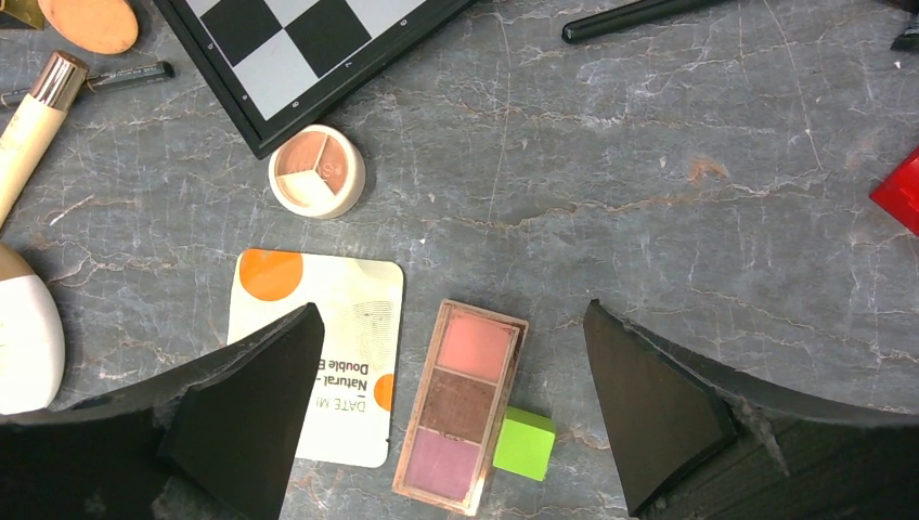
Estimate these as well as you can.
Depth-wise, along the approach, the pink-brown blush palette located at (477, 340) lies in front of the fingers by 41 mm.
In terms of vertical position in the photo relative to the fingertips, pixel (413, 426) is further down.
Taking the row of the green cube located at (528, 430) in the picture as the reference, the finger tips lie above it.
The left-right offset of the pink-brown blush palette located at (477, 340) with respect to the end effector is 12 mm right.
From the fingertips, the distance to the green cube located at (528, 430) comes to 103 mm.
